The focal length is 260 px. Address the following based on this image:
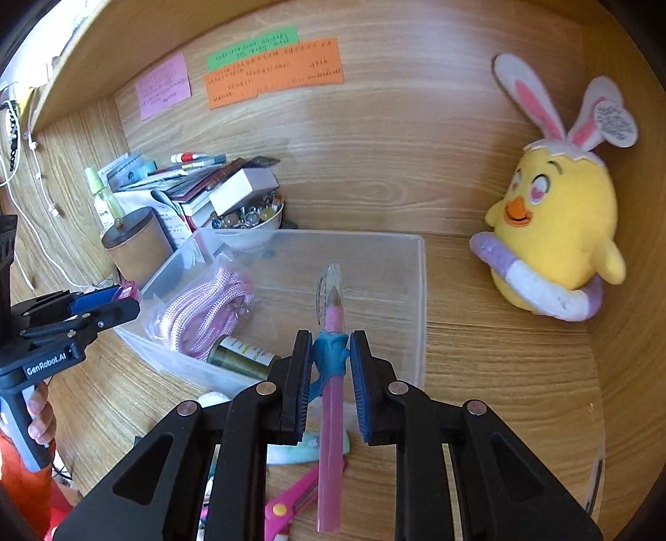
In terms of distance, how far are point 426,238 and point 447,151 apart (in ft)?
0.413

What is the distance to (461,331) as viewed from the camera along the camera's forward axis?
0.738 feet

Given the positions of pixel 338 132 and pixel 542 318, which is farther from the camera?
pixel 338 132

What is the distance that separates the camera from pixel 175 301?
0.198 m

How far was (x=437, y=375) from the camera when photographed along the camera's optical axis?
19.6 cm

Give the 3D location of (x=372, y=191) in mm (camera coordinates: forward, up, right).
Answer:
(336, 115, 61)

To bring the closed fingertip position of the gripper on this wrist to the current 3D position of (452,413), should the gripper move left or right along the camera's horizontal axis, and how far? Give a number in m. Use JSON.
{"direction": "right", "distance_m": 0.037}

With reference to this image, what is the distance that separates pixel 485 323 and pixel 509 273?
0.237 ft

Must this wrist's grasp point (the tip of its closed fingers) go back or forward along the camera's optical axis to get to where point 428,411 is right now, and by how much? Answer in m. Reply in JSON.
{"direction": "back", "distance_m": 0.067}

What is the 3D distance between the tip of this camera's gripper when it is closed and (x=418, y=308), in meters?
0.070

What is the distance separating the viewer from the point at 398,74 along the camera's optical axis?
0.720ft

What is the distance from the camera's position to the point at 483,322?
0.226 meters

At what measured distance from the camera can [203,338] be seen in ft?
0.668

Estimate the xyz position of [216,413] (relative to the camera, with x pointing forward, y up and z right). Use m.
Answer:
(0.067, -0.043, -0.035)

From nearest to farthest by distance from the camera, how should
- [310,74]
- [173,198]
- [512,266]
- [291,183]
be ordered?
[512,266] < [310,74] < [173,198] < [291,183]

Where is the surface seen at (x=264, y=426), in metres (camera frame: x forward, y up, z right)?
(0.062, -0.043, -0.018)

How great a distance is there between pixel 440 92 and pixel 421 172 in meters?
0.110

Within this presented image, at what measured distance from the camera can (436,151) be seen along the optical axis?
0.271m

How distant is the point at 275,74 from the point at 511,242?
1.099 ft

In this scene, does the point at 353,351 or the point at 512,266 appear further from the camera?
the point at 512,266

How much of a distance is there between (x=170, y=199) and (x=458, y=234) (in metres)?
0.407

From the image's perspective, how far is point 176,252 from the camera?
25.4 cm

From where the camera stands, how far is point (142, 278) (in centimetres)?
28.9

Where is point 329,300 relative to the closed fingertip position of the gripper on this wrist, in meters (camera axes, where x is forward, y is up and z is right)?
(0.014, 0.023, 0.000)

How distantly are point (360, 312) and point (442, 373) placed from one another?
0.102m

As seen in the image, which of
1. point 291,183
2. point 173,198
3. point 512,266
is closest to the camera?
point 512,266
